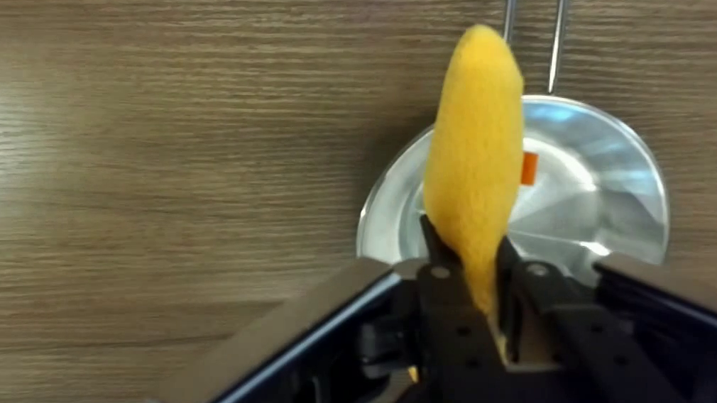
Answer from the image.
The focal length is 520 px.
Q: depth check: the spot at pixel <692, 40> vs the orange cone-shaped carrot plushie @ <477, 153>, which is farther
A: the spot at pixel <692, 40>
Q: Is the spot at pixel <211, 187> nearer than 0.4 m to the camera or not? (yes/no)
A: yes
Q: Can you tell how far the spot at pixel <382, 216> is from the camera? No need to be exact.
A: around 0.23 m
Q: Compute the depth of the spot at pixel <277, 81> in camera coordinates. No need to be exact.
A: around 0.23 m
Q: How far away from the viewer does the spot at pixel <447, 47> sit? No need to be exact.
A: around 0.23 m
Q: Distance of the spot at pixel <211, 187> relative to the orange cone-shaped carrot plushie @ <477, 153>? No need to be exact.
A: around 0.15 m
Q: What's the spatial distance between the spot at pixel <692, 40> and the spot at pixel <138, 127>? No need to be exact.
A: around 0.25 m
Q: I want to know how far the spot at pixel <138, 127> is from the camera. No need to be exact.
A: around 0.24 m
